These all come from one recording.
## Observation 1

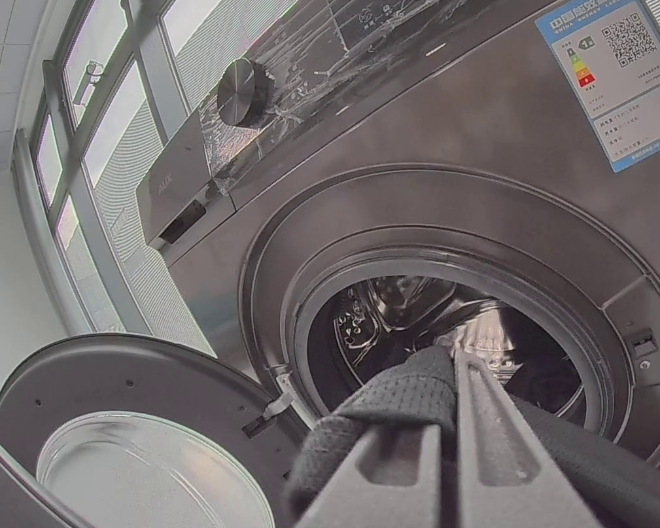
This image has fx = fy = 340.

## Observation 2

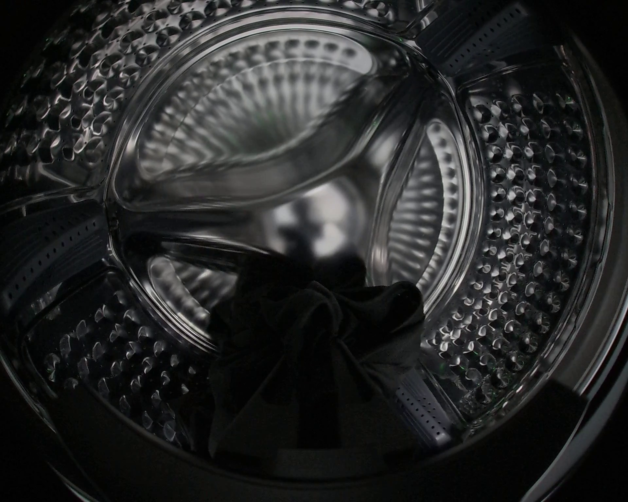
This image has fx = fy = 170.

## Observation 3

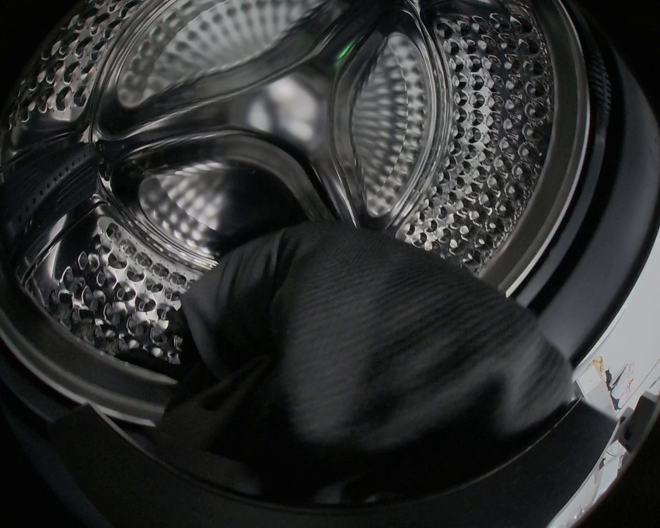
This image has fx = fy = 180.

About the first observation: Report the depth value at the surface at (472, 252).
24.0 centimetres.
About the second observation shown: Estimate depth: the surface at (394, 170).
14.3 centimetres.
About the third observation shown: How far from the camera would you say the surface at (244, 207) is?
21.5 centimetres.
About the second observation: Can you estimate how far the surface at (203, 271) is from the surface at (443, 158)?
32.9 centimetres.
